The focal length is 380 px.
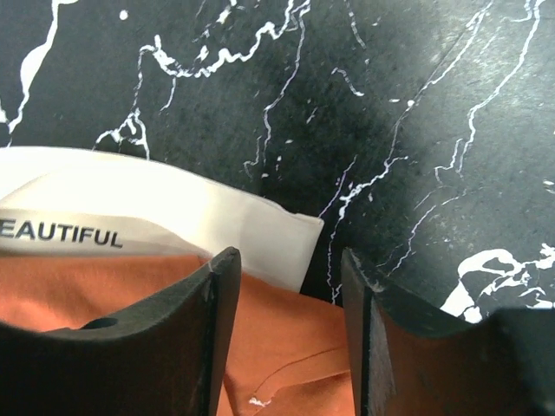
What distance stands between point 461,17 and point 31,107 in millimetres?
168

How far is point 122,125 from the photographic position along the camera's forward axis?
15.6 centimetres

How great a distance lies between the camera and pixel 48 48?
0.498ft

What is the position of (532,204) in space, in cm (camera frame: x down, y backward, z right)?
(-0.1, -12.4, 8.9)

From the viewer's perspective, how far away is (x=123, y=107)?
0.502ft

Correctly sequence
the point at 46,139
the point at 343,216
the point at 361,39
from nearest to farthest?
the point at 361,39 → the point at 343,216 → the point at 46,139

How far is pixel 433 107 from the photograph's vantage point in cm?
12.2

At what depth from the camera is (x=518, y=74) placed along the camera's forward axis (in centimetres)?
11.1

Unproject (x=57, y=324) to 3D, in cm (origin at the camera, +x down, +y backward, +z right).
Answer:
(4.4, -14.8, -8.3)

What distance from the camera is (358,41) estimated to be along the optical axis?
0.396ft

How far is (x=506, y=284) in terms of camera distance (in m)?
0.137

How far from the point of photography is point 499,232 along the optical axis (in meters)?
0.130

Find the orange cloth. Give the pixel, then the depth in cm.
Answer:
(287,347), 16.4 cm

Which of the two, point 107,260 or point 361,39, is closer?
point 361,39

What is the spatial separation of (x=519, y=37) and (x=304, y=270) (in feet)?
0.366

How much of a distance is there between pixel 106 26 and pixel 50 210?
7.7cm

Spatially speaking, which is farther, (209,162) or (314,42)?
(209,162)

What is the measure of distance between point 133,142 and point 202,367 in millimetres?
99
